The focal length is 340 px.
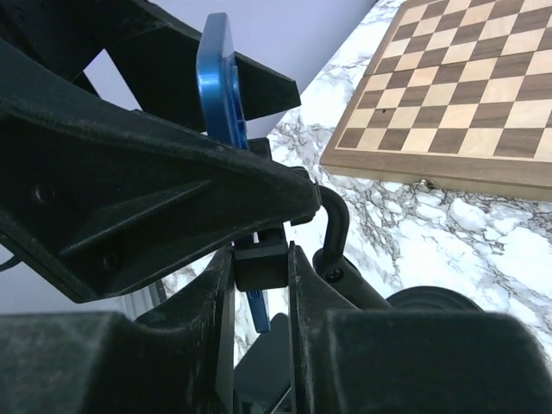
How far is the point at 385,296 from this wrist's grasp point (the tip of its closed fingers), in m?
0.22

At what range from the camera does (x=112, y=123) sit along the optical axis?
82 millimetres

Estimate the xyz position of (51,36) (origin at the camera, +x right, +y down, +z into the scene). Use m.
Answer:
(-0.082, -0.062, 0.121)

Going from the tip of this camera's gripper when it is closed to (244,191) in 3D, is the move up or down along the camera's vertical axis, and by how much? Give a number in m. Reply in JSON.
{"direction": "up", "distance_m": 0.025}

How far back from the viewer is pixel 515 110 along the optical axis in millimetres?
304

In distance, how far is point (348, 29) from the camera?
640 millimetres

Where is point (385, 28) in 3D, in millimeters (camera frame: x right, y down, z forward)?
(171, -290, 539)

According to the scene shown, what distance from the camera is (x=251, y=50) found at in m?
0.58

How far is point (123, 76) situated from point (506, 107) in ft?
1.07

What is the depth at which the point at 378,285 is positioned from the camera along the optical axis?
337 mm

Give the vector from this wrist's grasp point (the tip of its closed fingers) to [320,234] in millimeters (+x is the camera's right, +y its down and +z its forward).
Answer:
(58, 12, 271)

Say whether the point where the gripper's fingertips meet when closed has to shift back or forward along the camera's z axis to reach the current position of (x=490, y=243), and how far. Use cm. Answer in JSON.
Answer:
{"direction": "forward", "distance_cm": 14.0}

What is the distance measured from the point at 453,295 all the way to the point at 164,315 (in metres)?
0.28

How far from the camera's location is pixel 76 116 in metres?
0.08

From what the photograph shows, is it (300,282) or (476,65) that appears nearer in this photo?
(300,282)

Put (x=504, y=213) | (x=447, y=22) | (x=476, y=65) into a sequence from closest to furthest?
(x=504, y=213)
(x=476, y=65)
(x=447, y=22)

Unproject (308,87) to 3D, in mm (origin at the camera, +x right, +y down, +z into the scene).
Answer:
(54, -217, 605)

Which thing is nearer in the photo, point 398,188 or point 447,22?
point 398,188

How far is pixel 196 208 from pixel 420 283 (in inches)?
10.50

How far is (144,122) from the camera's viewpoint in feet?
0.29

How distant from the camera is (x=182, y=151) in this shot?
0.293 feet

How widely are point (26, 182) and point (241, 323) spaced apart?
1.249 feet

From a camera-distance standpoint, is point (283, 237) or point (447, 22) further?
point (447, 22)

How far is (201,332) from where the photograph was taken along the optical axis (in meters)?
0.07

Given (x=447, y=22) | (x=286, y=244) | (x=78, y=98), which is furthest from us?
(x=447, y=22)

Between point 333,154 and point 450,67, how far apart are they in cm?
16.3
